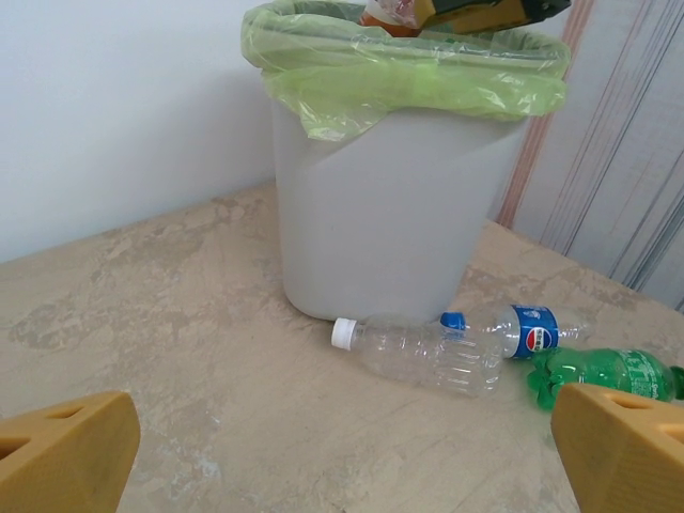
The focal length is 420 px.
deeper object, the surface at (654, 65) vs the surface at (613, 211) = the surface at (613, 211)
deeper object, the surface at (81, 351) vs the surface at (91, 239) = the surface at (91, 239)
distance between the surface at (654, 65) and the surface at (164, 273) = 27.1 in
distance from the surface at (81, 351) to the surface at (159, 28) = 16.1 in
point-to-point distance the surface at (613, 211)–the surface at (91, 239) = 30.2 in
